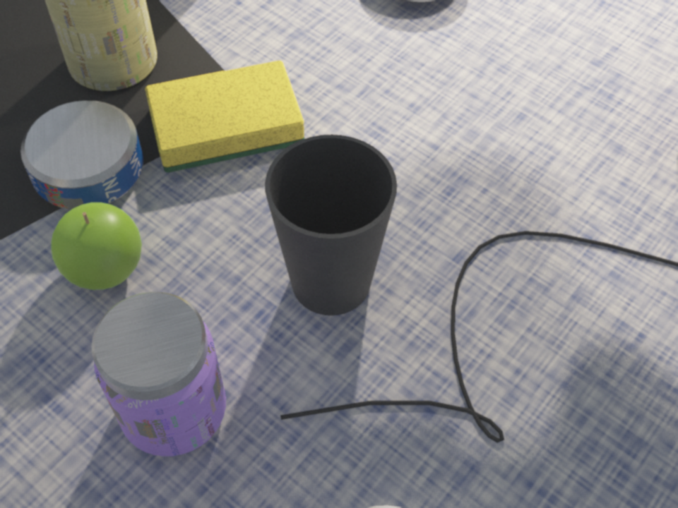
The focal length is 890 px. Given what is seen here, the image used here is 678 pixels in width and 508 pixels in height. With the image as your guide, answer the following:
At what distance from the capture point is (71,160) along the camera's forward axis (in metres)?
0.645

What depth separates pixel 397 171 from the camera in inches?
27.07

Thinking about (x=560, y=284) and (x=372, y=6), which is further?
(x=372, y=6)

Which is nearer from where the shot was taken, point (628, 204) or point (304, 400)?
point (304, 400)

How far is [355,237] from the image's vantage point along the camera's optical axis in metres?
0.521

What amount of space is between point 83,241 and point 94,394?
10.1 centimetres

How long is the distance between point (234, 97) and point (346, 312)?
0.660 feet

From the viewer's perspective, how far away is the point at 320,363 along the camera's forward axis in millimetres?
595

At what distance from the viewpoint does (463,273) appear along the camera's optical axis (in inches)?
24.92

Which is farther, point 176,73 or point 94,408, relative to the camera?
point 176,73

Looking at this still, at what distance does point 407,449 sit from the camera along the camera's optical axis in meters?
0.562

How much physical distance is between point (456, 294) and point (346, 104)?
19.9cm

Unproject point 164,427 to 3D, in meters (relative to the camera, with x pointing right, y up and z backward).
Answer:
(-0.101, -0.101, -0.515)

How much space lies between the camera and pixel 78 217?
1.946 feet

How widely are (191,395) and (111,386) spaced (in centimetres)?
4.4

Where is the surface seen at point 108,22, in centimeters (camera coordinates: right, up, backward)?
(-17.4, 17.5, -67.1)

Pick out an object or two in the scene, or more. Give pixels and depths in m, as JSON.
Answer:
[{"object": "can", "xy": [82, 154], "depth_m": 0.649}]

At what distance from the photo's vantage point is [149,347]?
0.493 m
